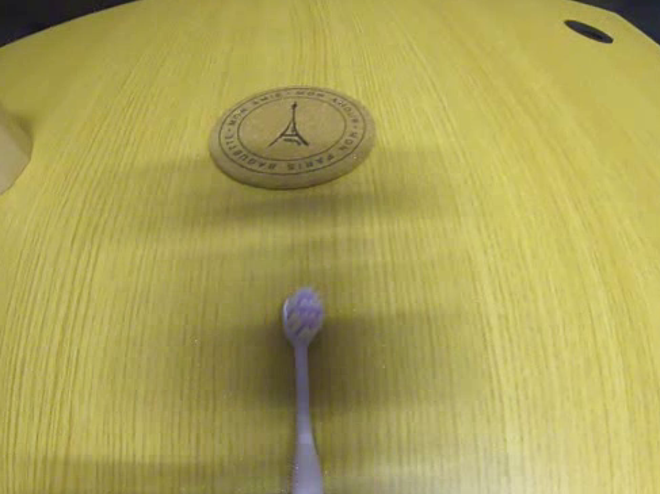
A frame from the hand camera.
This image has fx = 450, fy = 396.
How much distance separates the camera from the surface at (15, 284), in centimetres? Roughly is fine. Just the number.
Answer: 19
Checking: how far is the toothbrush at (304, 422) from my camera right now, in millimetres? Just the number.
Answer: 144
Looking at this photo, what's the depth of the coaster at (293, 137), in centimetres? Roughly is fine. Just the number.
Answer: 23
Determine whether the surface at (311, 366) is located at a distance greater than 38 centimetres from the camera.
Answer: no
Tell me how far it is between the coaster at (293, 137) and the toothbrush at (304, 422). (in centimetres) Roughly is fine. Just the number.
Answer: 17
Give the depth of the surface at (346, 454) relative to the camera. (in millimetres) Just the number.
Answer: 141
